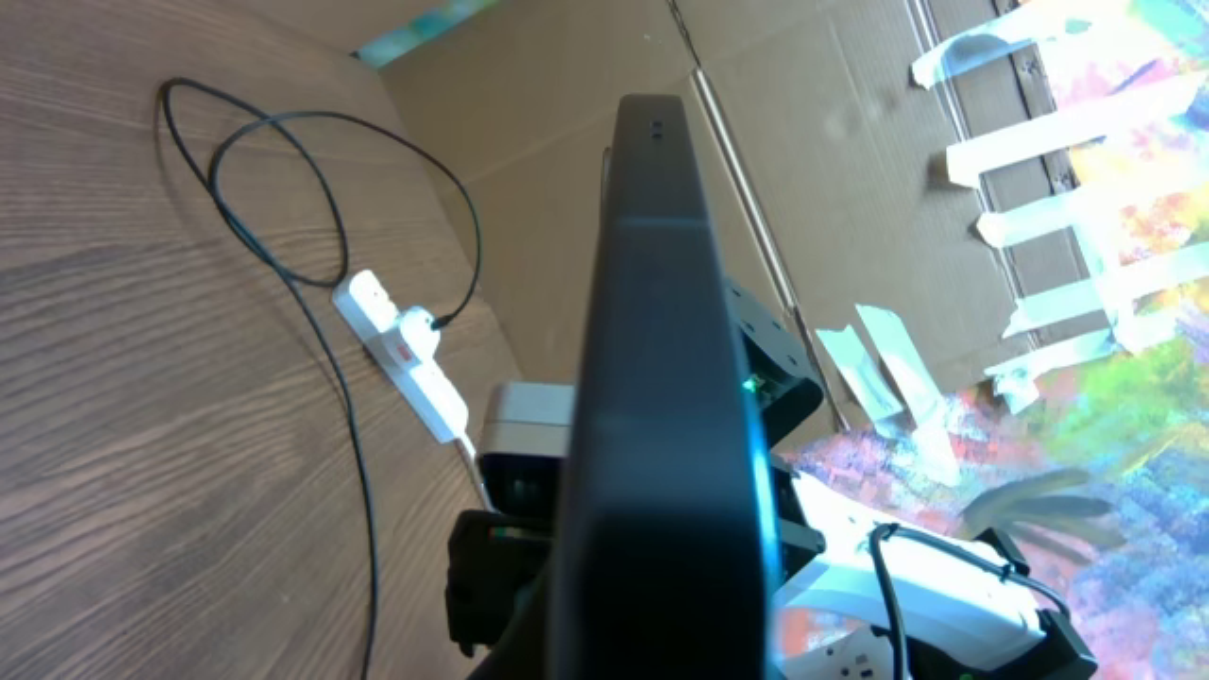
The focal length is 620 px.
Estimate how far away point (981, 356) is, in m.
0.932
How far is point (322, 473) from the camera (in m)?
0.495
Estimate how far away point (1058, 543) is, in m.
0.984
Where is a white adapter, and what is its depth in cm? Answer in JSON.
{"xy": [401, 339], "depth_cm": 61.0}
